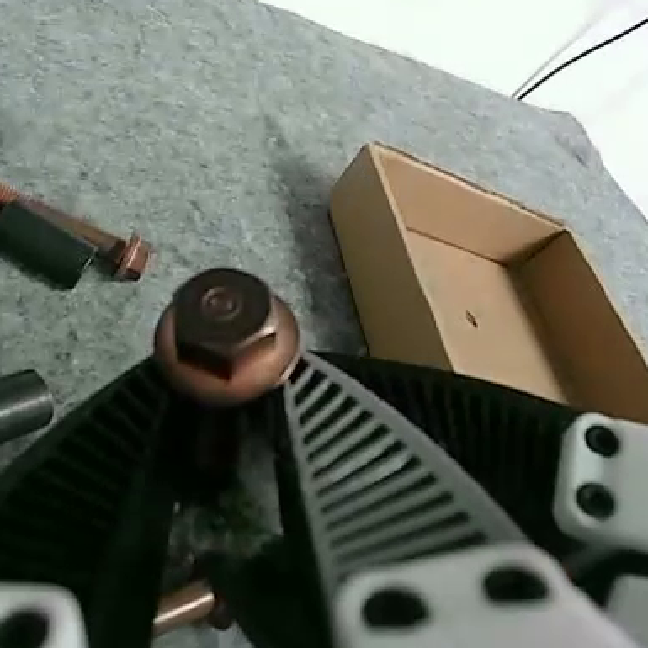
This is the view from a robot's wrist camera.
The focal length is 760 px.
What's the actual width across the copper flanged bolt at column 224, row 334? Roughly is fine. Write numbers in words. Twenty millimetres
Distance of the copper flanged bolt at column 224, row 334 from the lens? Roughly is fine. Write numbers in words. One hundred thirteen millimetres
